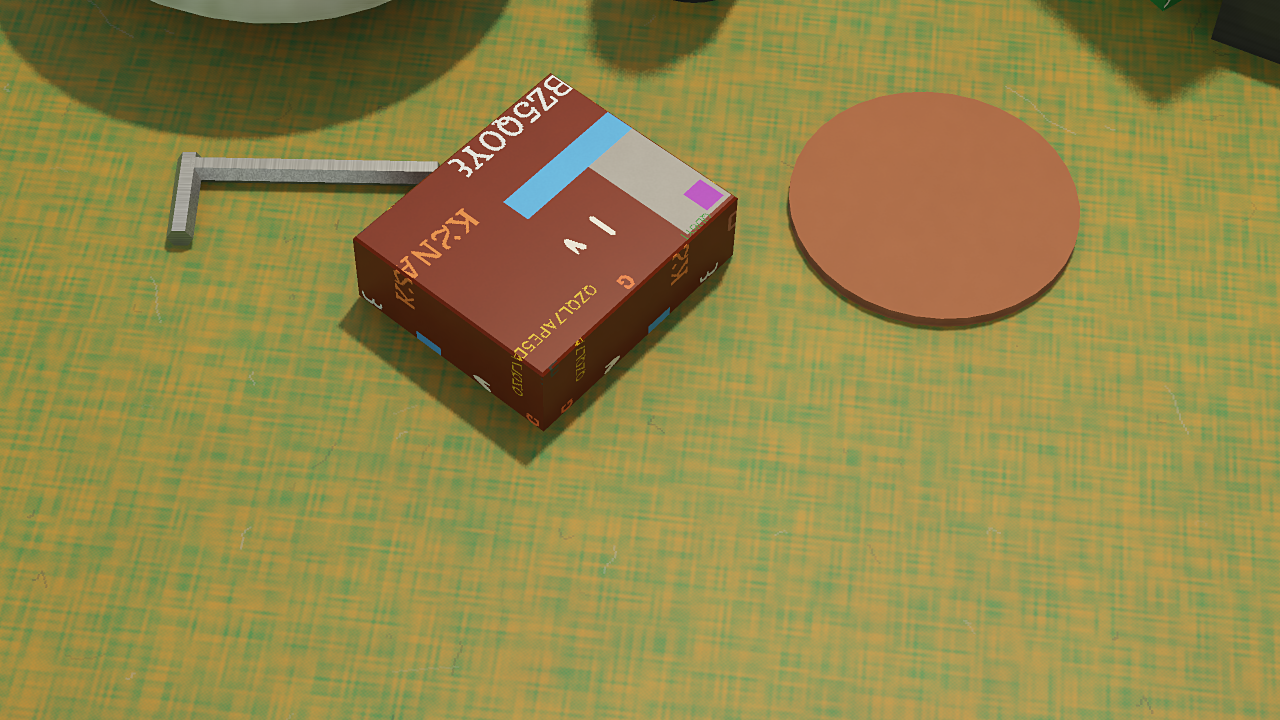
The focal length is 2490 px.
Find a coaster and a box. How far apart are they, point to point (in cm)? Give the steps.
Coaster: pixel (933, 209), depth: about 76.9 cm
Box: pixel (545, 249), depth: about 72.5 cm
Offset across the image: about 11.9 cm
Depth offset = 76.9 - 72.5 = 4.4 cm
Straight-line distance = sqrt(offset across the image^2 + depth offset^2) = sqrt(11.9^2 + 4.4^2) = 12.7 cm
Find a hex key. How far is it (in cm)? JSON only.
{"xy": [277, 173], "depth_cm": 76.9}
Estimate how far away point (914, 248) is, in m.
0.760
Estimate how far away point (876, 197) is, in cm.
77.1
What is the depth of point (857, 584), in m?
0.696
